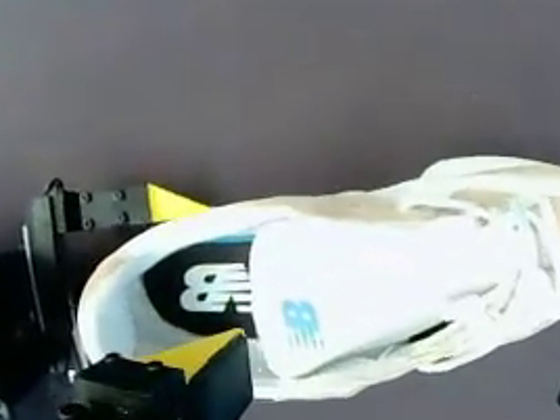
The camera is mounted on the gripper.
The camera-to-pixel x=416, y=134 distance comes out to 25.3cm.
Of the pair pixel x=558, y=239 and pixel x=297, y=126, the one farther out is pixel x=297, y=126.
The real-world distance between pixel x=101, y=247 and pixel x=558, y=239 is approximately 27.5cm.
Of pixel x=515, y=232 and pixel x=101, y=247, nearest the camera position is pixel x=515, y=232.
